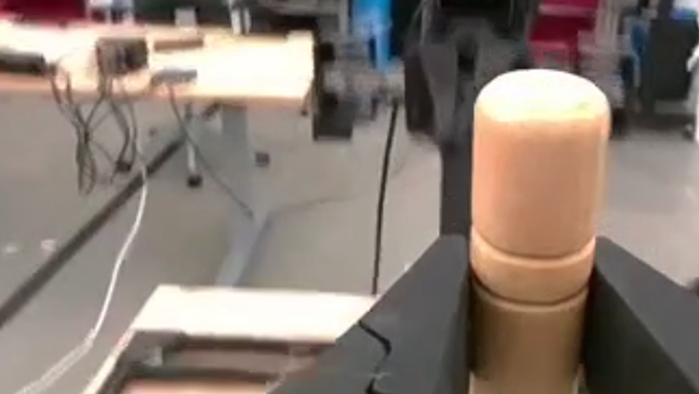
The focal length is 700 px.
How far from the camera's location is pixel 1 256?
2.903 metres

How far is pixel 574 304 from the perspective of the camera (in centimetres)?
9.0

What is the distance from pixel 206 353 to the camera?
2.885 feet

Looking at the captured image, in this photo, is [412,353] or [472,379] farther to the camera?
[472,379]

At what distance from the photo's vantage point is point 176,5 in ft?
10.708

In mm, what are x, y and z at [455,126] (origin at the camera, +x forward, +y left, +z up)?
(335, -52, 34)

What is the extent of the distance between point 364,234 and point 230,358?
2113mm

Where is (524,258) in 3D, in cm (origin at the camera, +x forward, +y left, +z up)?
(8.8, -2.3, -0.8)

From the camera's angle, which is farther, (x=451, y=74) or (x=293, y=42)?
(x=293, y=42)

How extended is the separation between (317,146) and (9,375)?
1.932 metres

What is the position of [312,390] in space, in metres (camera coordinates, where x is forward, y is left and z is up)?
(0.065, 0.003, -0.017)

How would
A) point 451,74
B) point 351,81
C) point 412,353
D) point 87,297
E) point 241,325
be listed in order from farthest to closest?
point 87,297
point 241,325
point 351,81
point 451,74
point 412,353

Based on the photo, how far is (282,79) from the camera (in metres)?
2.256

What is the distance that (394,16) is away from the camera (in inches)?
195.51

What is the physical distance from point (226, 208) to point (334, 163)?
67.0 cm

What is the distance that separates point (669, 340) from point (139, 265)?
287.1cm

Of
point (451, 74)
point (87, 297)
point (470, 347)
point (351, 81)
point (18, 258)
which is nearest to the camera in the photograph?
point (470, 347)

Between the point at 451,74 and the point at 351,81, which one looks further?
the point at 351,81

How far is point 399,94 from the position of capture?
0.402 meters

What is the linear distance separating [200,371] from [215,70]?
5.359 feet

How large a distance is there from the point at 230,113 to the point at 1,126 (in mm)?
1871

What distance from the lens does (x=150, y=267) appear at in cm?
279.3

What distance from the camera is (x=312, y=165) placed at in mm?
3621
